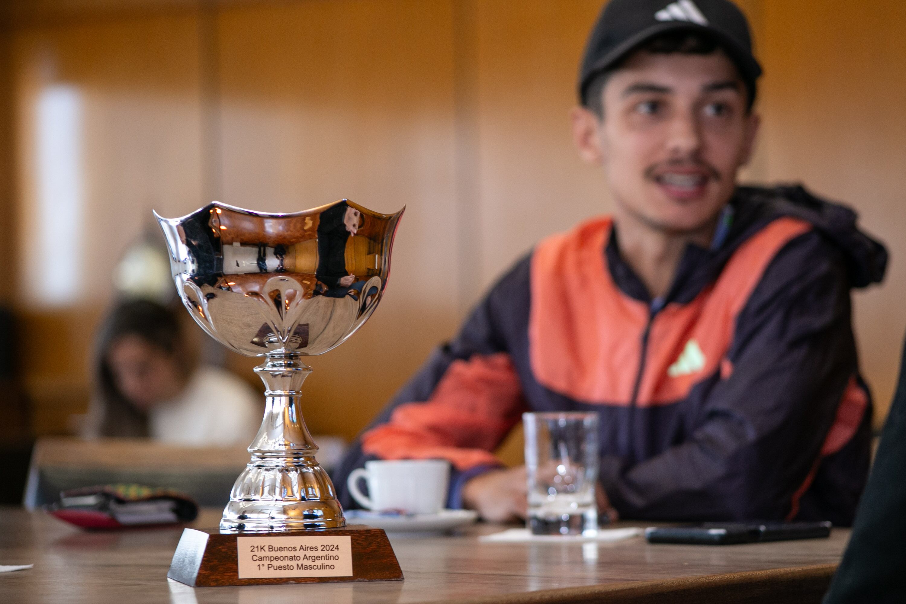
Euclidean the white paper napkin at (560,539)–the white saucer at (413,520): 0.4 ft
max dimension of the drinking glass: 0.4 ft
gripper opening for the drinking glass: 0.2 ft
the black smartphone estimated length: 0.5 ft
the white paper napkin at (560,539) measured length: 0.5 ft
